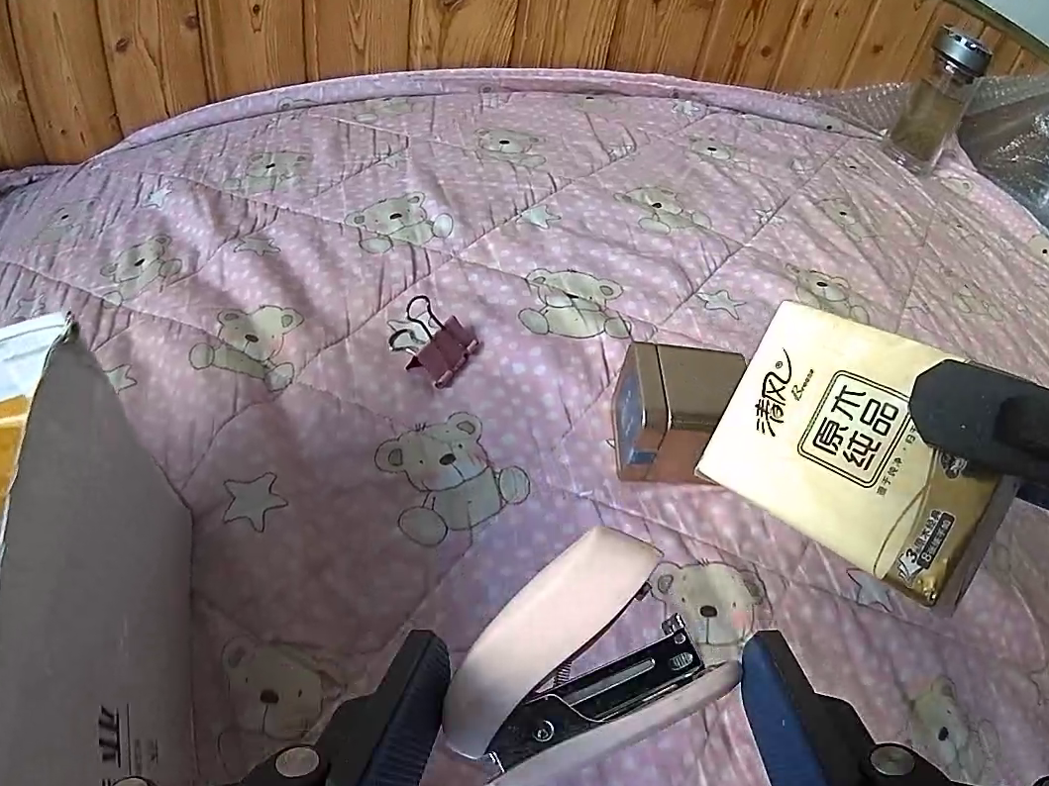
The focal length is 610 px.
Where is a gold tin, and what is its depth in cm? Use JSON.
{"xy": [675, 417], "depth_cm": 23.7}
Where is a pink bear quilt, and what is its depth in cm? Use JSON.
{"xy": [594, 230], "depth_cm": 36.6}
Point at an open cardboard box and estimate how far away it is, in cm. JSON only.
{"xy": [90, 605], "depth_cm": 11.6}
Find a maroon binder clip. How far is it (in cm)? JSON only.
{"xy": [441, 352], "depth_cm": 27.9}
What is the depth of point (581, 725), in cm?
11.2
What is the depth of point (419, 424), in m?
0.267
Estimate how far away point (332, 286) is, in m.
0.302
